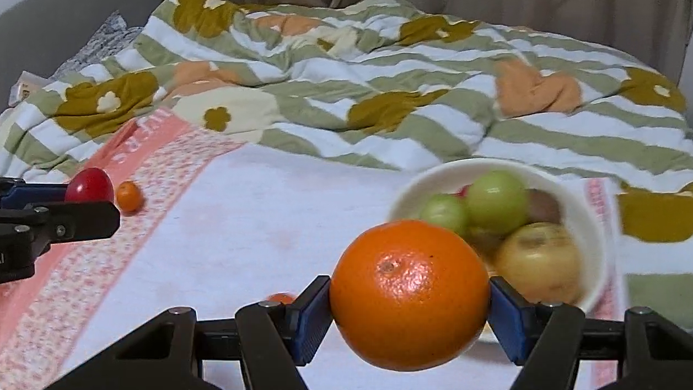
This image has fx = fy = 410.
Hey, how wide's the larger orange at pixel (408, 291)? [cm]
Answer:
4.9 cm
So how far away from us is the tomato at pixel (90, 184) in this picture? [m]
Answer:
0.163 m
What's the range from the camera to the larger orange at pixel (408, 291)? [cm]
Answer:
11.5 cm
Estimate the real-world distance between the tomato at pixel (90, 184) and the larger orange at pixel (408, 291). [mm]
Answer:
169 mm
